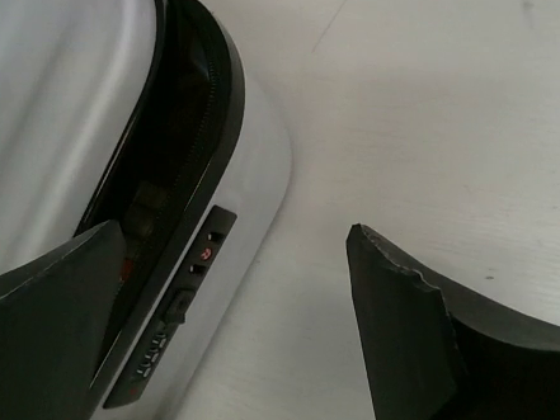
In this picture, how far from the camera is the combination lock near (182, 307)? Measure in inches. roughly 9.1 in
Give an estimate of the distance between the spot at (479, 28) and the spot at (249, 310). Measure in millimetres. roughly 201 mm
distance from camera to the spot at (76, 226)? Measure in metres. roughly 0.178 m
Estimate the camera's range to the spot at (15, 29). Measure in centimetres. roughly 14.3 cm
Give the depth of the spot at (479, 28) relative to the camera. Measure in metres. roughly 0.263 m
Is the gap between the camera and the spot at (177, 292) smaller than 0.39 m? yes
